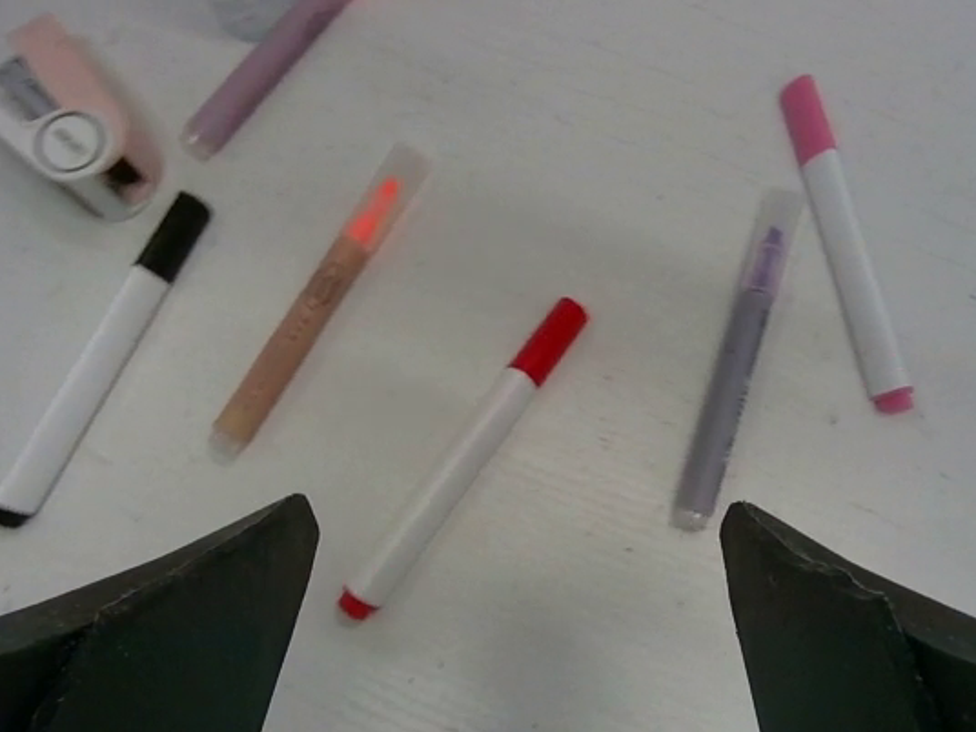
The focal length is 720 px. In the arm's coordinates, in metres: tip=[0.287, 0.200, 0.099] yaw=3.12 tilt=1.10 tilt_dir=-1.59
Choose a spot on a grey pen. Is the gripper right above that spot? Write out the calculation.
Grey pen: at (701, 479)
Spot straight below the gripper: (526, 545)
Offset right in the picture ≈ 0.056 m
Offset up in the picture ≈ 0.021 m
Picture right, in the arm's axes = (cos(yaw), sin(yaw)) = (cos(3.12), sin(3.12)) = (-1.000, 0.022)
Picture up, in the arm's axes = (-sin(yaw), cos(yaw)) = (-0.022, -1.000)
Move = offset right × picture right + offset up × picture up = 0.056 × (-1.000, 0.022) + 0.021 × (-0.022, -1.000) = (-0.056, -0.020) m
Target = tip + move = (0.287, 0.200) + (-0.056, -0.020) = (0.231, 0.180) m
Length of the move = √((-0.056)² + (-0.020)²) = 0.059 m
Lined up (within 0.02 m)? 0.059 ≥ 0.02, so no
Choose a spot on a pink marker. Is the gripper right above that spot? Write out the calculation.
Pink marker: at (867, 321)
Spot straight below the gripper: (526, 545)
Offset right in the picture ≈ 0.115 m
Offset up in the picture ≈ 0.077 m
Picture right, in the arm's axes = (cos(yaw), sin(yaw)) = (cos(3.12), sin(3.12)) = (-1.000, 0.022)
Picture up, in the arm's axes = (-sin(yaw), cos(yaw)) = (-0.022, -1.000)
Move = offset right × picture right + offset up × picture up = 0.115 × (-1.000, 0.022) + 0.077 × (-0.022, -1.000) = (-0.117, -0.074) m
Target = tip + move = (0.287, 0.200) + (-0.117, -0.074) = (0.170, 0.126) m
Length of the move = √((-0.117)² + (-0.074)²) = 0.138 m
Lined up (within 0.02 m)? 0.138 ≥ 0.02, so no
